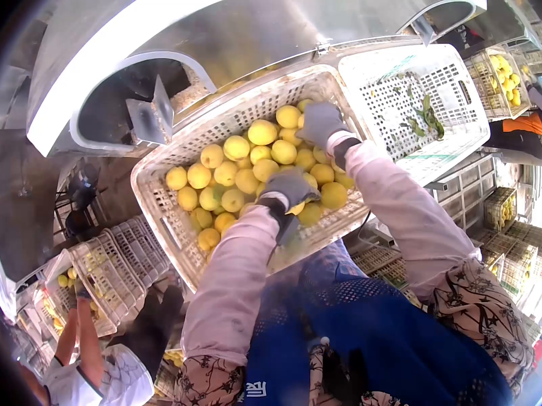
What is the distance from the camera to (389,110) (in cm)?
62.9

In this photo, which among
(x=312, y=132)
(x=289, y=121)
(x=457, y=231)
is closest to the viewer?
(x=457, y=231)

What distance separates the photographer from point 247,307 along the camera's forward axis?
26.0 centimetres

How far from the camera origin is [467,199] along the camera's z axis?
1230 millimetres

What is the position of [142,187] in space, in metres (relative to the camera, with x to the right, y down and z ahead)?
(-0.306, -0.038, 0.425)

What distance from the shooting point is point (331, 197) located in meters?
0.52

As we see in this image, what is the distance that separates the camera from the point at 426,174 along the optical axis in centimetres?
41.8

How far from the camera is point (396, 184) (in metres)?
0.27

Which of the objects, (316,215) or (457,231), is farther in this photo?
(316,215)

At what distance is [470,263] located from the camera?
0.14 metres

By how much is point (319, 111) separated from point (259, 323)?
0.43 meters

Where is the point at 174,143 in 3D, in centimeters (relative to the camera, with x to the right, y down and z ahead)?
(-21.1, -12.8, 40.5)

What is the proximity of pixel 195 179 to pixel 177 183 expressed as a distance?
0.183ft

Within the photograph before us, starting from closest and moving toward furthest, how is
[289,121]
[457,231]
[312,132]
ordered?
[457,231] → [312,132] → [289,121]

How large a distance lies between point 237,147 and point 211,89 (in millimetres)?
251

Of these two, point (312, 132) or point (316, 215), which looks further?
point (316, 215)

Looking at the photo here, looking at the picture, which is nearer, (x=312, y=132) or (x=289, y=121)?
(x=312, y=132)

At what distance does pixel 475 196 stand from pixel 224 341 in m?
2.18

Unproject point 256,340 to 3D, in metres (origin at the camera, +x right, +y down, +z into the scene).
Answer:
(-0.023, 0.178, 0.228)

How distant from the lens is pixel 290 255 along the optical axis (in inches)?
17.67

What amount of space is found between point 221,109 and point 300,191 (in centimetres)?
23.9

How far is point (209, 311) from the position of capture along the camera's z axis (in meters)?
0.23

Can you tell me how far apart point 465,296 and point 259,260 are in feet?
0.95
